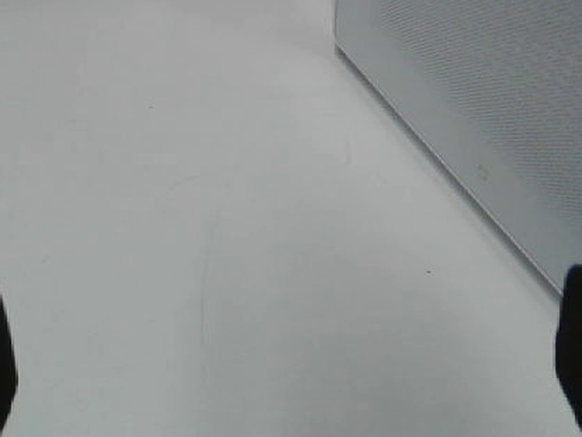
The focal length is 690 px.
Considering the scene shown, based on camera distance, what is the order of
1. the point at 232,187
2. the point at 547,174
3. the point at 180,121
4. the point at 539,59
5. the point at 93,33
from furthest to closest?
the point at 93,33 → the point at 180,121 → the point at 232,187 → the point at 547,174 → the point at 539,59

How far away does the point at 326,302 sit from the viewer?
413 millimetres

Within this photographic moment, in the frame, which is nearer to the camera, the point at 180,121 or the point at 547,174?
the point at 547,174

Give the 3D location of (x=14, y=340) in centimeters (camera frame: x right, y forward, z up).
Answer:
(-15.6, 39.8, -6.9)

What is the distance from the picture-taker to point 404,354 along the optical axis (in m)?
0.394

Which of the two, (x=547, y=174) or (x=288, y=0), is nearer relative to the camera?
(x=547, y=174)

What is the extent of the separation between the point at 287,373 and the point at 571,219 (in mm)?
173

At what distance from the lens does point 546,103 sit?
351 millimetres

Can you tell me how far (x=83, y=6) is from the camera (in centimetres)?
58.1

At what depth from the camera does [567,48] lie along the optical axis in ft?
1.060

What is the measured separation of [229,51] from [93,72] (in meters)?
0.107

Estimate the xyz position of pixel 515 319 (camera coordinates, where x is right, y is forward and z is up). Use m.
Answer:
(0.130, 0.408, -0.058)

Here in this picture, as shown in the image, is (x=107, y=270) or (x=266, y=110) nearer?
(x=107, y=270)

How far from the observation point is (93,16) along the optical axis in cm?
57.3

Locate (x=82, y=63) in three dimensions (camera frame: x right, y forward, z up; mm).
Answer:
(-163, 538, 121)

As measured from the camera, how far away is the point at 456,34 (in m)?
0.395

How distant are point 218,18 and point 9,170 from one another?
0.695 feet

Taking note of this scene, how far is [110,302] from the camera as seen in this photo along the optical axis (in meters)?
0.412

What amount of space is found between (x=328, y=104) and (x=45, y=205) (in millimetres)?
211

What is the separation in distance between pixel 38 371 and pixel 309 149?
0.224 meters

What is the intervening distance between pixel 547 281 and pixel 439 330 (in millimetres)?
76

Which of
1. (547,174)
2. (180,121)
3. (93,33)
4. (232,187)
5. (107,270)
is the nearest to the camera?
(547,174)

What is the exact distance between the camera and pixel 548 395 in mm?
381
